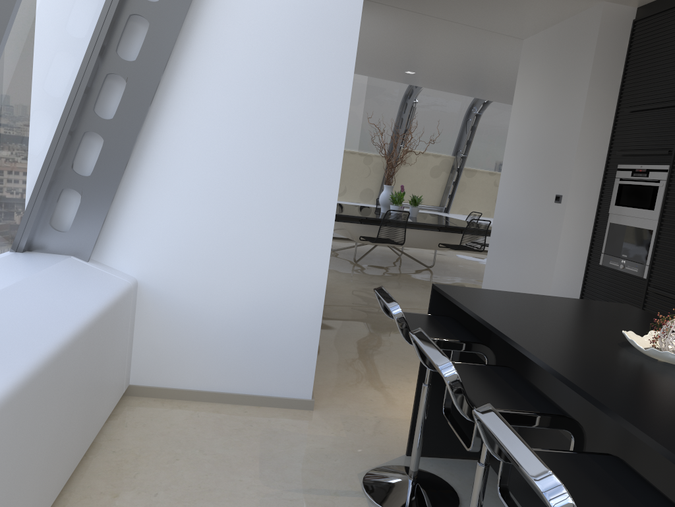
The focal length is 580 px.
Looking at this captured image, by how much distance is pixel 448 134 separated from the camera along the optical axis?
39.0 ft

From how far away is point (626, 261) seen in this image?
443 cm

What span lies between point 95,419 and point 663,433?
7.04 feet

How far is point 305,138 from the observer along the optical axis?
301 centimetres

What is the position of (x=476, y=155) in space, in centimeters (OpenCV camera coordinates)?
(294, -206, 1231)

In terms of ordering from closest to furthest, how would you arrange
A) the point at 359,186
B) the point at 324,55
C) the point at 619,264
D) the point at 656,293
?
the point at 324,55
the point at 656,293
the point at 619,264
the point at 359,186

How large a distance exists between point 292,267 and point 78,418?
1284 mm

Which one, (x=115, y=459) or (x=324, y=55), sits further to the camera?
(x=324, y=55)

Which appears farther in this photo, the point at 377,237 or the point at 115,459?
the point at 377,237

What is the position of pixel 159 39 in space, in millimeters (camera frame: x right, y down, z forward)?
(-847, -1013, 2778)

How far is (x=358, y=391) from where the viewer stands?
11.8 ft

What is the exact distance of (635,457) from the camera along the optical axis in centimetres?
172

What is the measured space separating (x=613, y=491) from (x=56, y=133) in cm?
259

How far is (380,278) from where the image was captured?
7700mm

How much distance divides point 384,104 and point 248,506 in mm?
9787

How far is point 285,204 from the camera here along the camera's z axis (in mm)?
3051

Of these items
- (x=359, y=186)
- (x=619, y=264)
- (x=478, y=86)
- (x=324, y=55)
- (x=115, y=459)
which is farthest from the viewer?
(x=359, y=186)

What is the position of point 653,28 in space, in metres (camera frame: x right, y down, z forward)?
(2.39, -1.71, 4.43)

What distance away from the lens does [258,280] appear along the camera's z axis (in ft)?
10.2

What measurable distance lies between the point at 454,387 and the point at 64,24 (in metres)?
2.01

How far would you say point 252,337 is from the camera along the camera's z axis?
314cm

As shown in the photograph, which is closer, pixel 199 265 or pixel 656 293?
pixel 199 265

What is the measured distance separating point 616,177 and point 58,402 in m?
4.32
